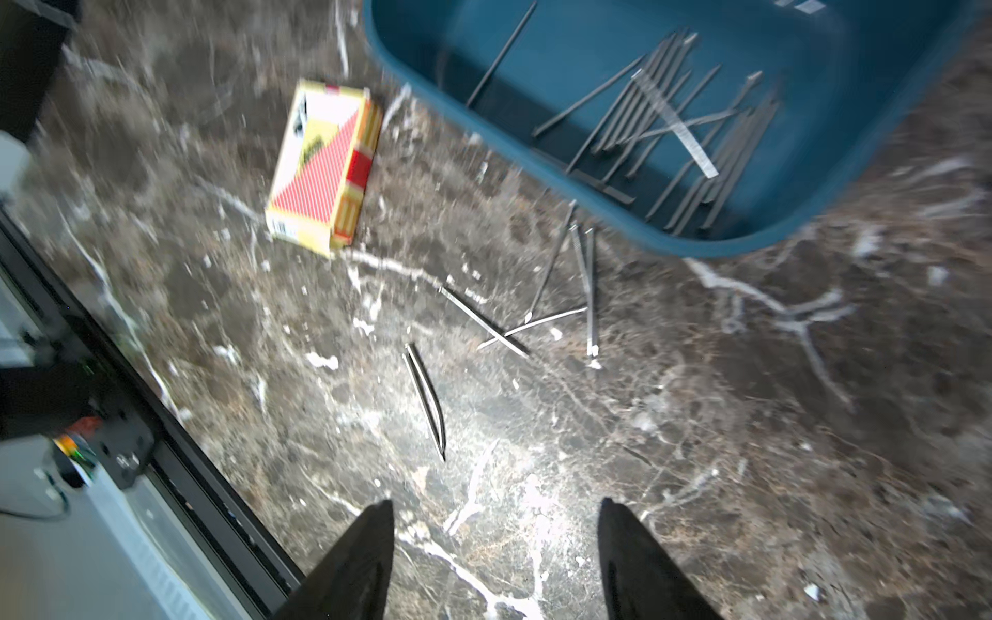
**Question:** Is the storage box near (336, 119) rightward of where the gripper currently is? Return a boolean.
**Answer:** False

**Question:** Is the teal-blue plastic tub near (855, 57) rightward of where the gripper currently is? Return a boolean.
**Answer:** True

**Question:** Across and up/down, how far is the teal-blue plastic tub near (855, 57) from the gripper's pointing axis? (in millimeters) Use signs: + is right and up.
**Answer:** 179, 119

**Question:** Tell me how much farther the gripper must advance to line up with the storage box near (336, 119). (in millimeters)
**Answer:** 219

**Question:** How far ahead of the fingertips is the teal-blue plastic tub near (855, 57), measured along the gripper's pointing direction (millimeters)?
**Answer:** 147

